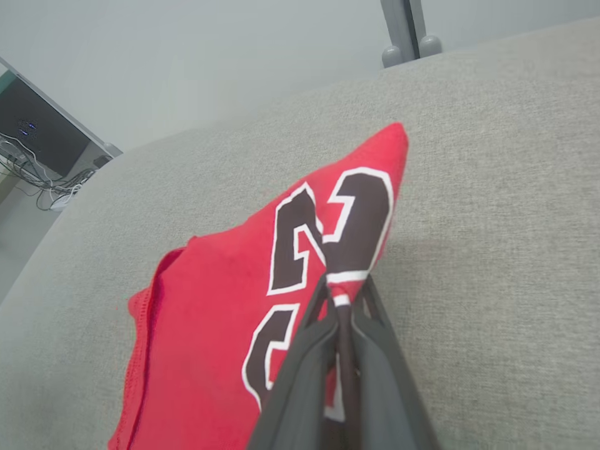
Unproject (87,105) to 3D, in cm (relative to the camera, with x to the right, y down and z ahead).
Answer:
(-62.1, -34.7, 99.1)

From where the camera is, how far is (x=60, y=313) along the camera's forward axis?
34.6 centimetres

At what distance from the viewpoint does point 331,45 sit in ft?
2.099

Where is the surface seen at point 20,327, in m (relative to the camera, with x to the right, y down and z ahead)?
(-0.332, 0.122, 0.387)

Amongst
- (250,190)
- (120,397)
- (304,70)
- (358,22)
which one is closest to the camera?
(120,397)

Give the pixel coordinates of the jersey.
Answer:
(218,300)

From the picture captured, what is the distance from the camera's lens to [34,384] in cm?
30.6

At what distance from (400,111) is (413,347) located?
0.203m

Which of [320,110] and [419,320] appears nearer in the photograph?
[419,320]

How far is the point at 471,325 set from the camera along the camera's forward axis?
0.140 metres

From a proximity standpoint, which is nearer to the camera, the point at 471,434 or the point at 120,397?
the point at 471,434

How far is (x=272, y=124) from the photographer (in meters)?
0.371

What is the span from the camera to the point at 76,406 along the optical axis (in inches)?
10.14

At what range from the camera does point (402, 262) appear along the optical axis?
178 millimetres

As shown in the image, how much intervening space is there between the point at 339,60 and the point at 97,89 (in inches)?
27.04

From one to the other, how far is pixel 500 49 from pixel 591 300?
24.9cm

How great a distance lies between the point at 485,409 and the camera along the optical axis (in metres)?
0.120

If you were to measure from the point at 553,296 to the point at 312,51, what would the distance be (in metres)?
0.664
